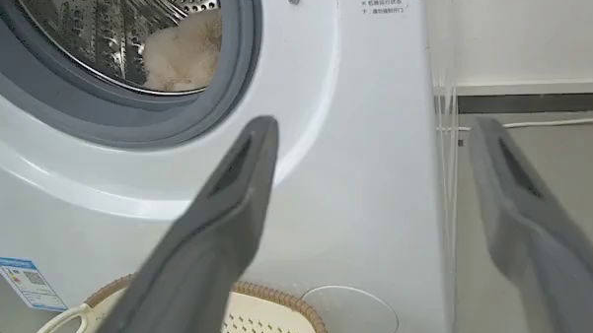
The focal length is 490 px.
Which is nearer to the camera, would you say: the spot at pixel column 569, row 193 or the spot at pixel column 328, row 50? The spot at pixel column 328, row 50.
Estimate the distance between the camera and the spot at pixel column 136, row 308. 2.8 in.
Now determine: the spot at pixel column 103, row 90 or the spot at pixel column 99, row 284, which is farther from the camera? The spot at pixel column 99, row 284.
Tell me the distance from the viewpoint to the spot at pixel column 233, row 36. 15.4 in.
Please compute the straight-line distance between the spot at pixel column 328, row 50 and the spot at pixel column 569, row 193. 22.2 in.
camera to the spot at pixel column 213, row 32 distance pls 24.5 in.
From the spot at pixel column 136, row 308, how far is the spot at pixel column 99, row 284? 25.9 in.
